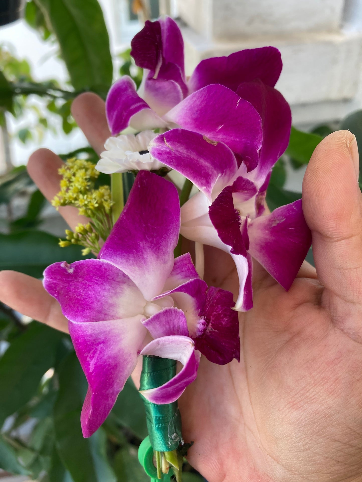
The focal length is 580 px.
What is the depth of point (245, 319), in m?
0.234
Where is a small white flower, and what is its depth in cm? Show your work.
Location: (128, 153)
Opposite edges: (99, 159), (147, 151)
Size in the image = sqrt((147 - 99)^2 + (159 - 151)^2) = 49 px
Actual size ≈ 1.6 cm
Depth = focal length * actual size / size in the image = 580 * 1.6 / 49 = 18.9 cm
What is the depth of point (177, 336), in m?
0.171
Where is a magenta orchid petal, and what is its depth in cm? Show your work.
Location: (145, 233)
Opposite edges: (145, 299), (154, 174)
Size in the image = sqrt((154 - 145)^2 + (299 - 174)^2) = 125 px
Actual size ≈ 3.8 cm
Depth = focal length * actual size / size in the image = 580 * 3.8 / 125 = 17.6 cm
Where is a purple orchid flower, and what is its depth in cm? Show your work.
Location: (142, 303)
Opposite edges: (90, 435), (153, 174)
Size in the image = sqrt((153 - 90)^2 + (435 - 174)^2) = 268 px
Actual size ≈ 8.2 cm
Depth = focal length * actual size / size in the image = 580 * 8.2 / 268 = 17.7 cm
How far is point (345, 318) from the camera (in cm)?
19.9
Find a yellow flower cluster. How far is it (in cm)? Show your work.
Location: (84, 204)
Opposite edges: (75, 158), (95, 251)
Size in the image = sqrt((95 - 75)^2 + (251 - 158)^2) = 95 px
Actual size ≈ 3.5 cm
Depth = focal length * actual size / size in the image = 580 * 3.5 / 95 = 21.4 cm
